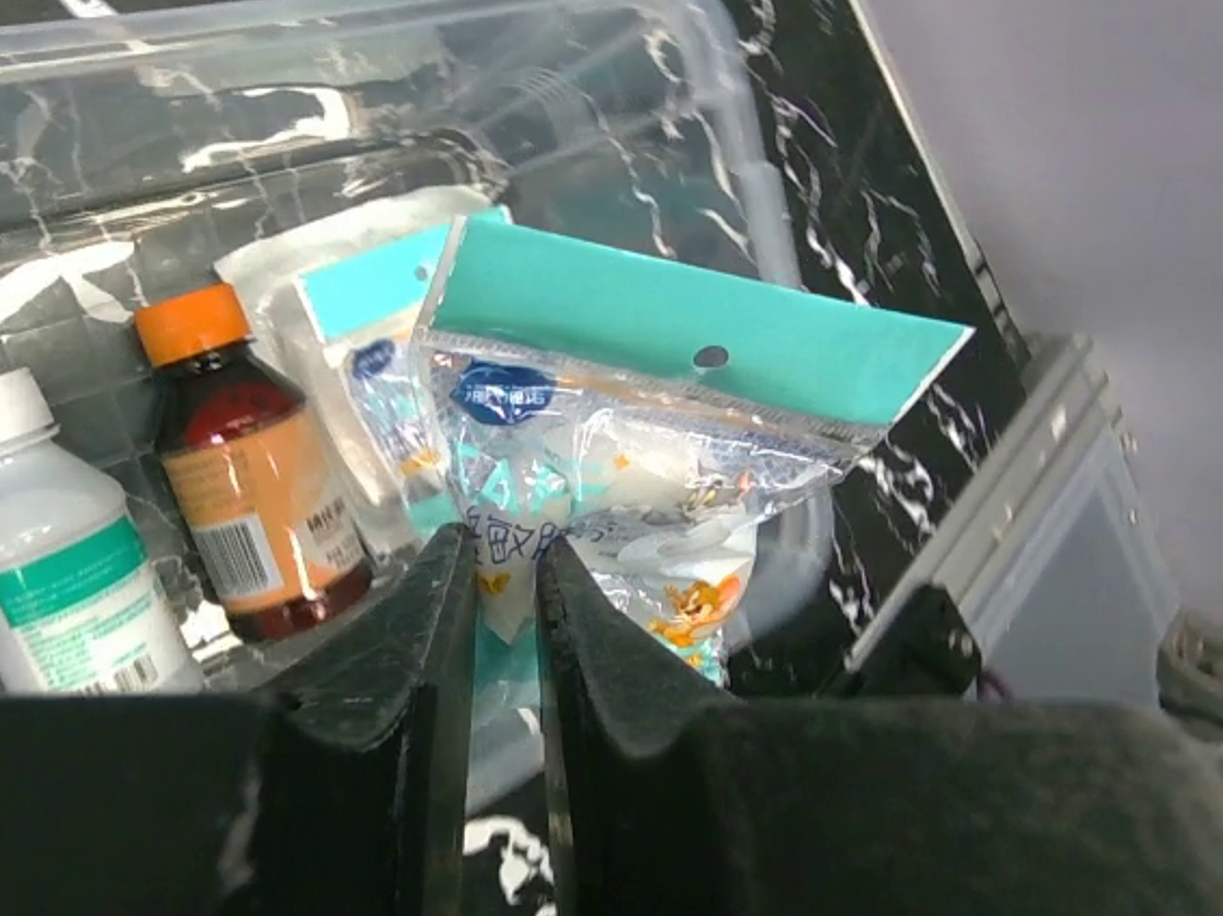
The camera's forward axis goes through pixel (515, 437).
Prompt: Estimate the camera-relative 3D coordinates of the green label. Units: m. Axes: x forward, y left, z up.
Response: 0.207, 0.109, -0.033

